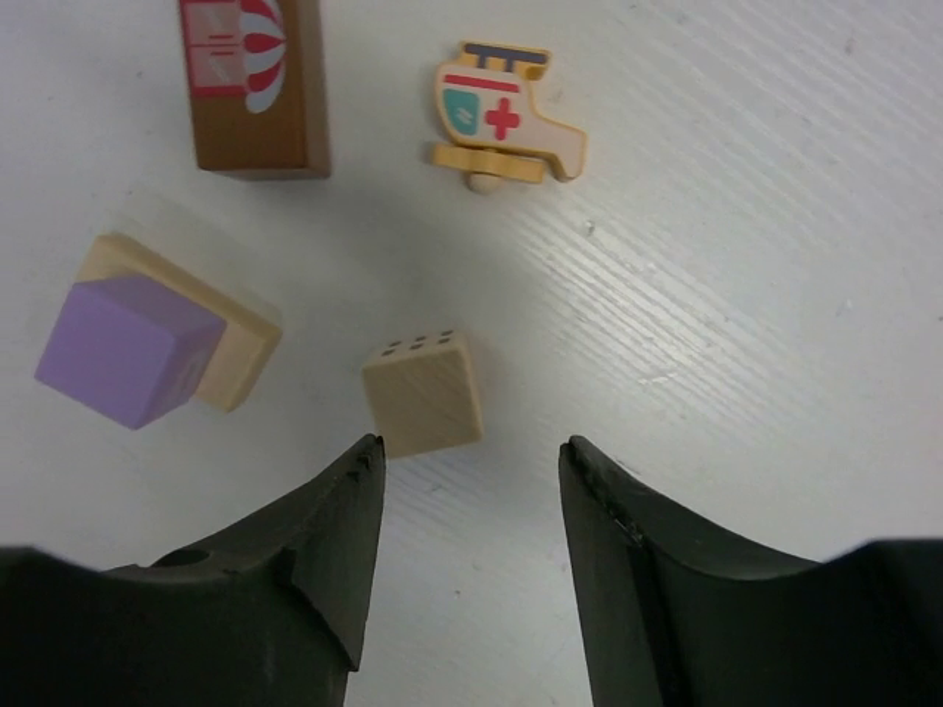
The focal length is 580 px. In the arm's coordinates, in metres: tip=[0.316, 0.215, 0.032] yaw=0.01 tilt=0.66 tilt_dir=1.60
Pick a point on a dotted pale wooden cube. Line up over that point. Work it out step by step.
Dotted pale wooden cube: at (420, 386)
Going straight down, the gripper lands at: (472, 428)
Error right in the image ≈ -0.015 m
Error up in the image ≈ 0.012 m
Image right, in the arm's axes = (cos(yaw), sin(yaw)) = (cos(0.01), sin(0.01)) = (1.000, 0.010)
Image up, in the arm's axes = (-sin(yaw), cos(yaw)) = (-0.010, 1.000)
Move = error right × image right + error up × image up = -0.015 × (1.000, 0.010) + 0.012 × (-0.010, 1.000) = (-0.015, 0.012) m
Goal = tip + move = (0.316, 0.215) + (-0.015, 0.012) = (0.301, 0.227) m
Length of the move = √((-0.015)² + 0.012²) = 0.019 m
Already lined up (within 0.02 m)? 0.019 < 0.02, so yes
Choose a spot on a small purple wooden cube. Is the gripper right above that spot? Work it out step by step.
Small purple wooden cube: at (128, 349)
Going straight down, the gripper lands at: (472, 428)
Error right in the image ≈ -0.087 m
Error up in the image ≈ 0.026 m
Image right, in the arm's axes = (cos(yaw), sin(yaw)) = (cos(0.01), sin(0.01)) = (1.000, 0.010)
Image up, in the arm's axes = (-sin(yaw), cos(yaw)) = (-0.010, 1.000)
Move = error right × image right + error up × image up = -0.087 × (1.000, 0.010) + 0.026 × (-0.010, 1.000) = (-0.087, 0.025) m
Goal = tip + move = (0.316, 0.215) + (-0.087, 0.025) = (0.229, 0.240) m
Length of the move = √((-0.087)² + 0.025²) = 0.091 m
Lined up (within 0.02 m)? 0.091 ≥ 0.02, so no
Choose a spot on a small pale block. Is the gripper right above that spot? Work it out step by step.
Small pale block: at (251, 339)
Going straight down, the gripper lands at: (472, 428)
Error right in the image ≈ -0.068 m
Error up in the image ≈ 0.024 m
Image right, in the arm's axes = (cos(yaw), sin(yaw)) = (cos(0.01), sin(0.01)) = (1.000, 0.010)
Image up, in the arm's axes = (-sin(yaw), cos(yaw)) = (-0.010, 1.000)
Move = error right × image right + error up × image up = -0.068 × (1.000, 0.010) + 0.024 × (-0.010, 1.000) = (-0.068, 0.023) m
Goal = tip + move = (0.316, 0.215) + (-0.068, 0.023) = (0.248, 0.238) m
Length of the move = √((-0.068)² + 0.023²) = 0.072 m
Lined up (within 0.02 m)? 0.072 ≥ 0.02, so no
